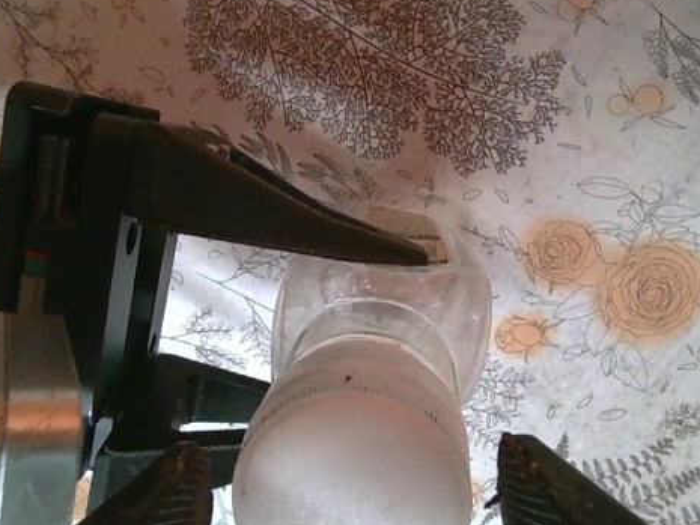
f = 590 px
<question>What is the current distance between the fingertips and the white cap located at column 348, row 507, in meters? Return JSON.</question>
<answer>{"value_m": 0.006}</answer>
